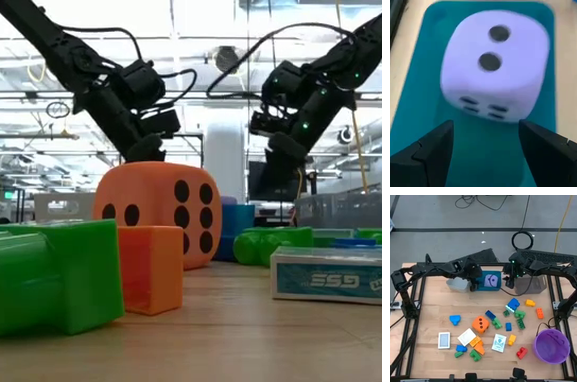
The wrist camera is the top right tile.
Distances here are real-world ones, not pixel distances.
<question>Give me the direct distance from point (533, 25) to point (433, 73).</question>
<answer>about 11.6 cm</answer>
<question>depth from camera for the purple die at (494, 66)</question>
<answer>about 12.2 cm</answer>
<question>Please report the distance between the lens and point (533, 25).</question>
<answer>about 13.5 cm</answer>
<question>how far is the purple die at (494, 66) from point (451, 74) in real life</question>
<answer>about 3.2 cm</answer>
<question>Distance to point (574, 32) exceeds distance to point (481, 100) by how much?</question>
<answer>about 9.8 cm</answer>
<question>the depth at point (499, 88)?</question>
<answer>about 11.7 cm</answer>
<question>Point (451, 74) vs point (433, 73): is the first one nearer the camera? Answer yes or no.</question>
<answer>yes</answer>
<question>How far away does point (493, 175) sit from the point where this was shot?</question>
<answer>about 17.0 cm</answer>
